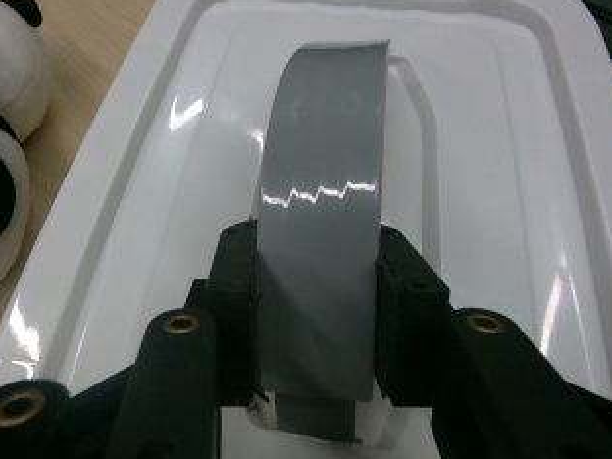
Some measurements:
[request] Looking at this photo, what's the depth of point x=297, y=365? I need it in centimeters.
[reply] 9.3 cm
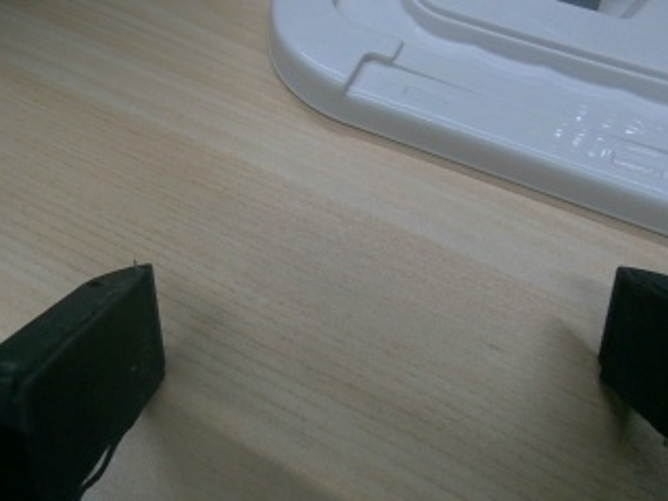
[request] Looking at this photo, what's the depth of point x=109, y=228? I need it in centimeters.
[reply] 11.4 cm
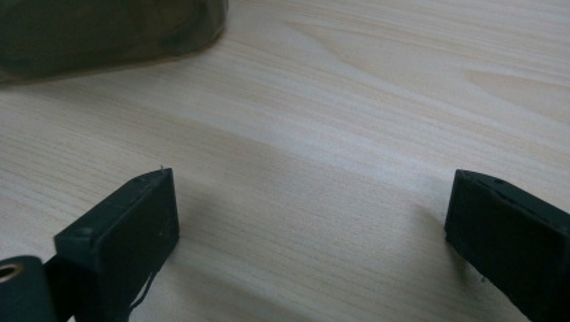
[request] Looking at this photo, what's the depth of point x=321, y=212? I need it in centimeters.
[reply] 10.3 cm
